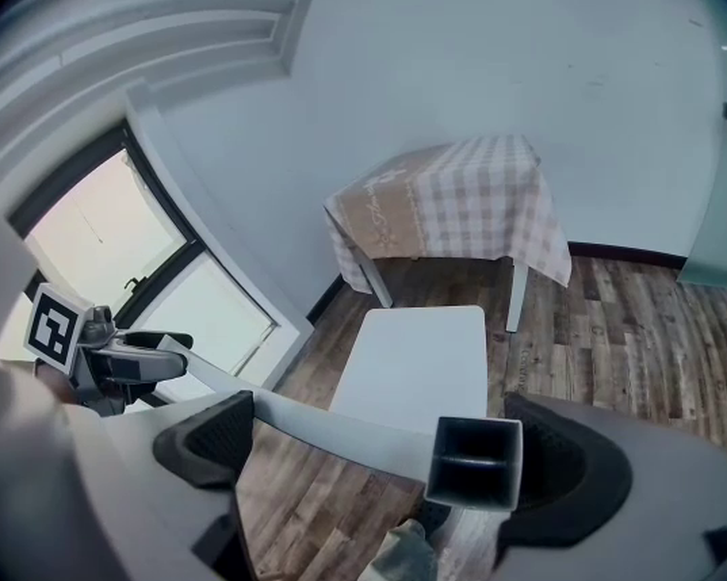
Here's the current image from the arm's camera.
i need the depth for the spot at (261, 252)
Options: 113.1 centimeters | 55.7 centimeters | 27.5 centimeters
113.1 centimeters
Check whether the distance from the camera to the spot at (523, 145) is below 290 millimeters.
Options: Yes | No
No
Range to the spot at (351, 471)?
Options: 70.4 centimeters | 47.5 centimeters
70.4 centimeters
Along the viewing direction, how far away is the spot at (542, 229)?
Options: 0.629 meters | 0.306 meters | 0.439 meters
0.439 meters
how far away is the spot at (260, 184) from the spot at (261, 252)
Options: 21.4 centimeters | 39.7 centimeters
39.7 centimeters
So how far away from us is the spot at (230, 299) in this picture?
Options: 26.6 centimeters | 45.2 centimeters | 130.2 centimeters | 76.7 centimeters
130.2 centimeters
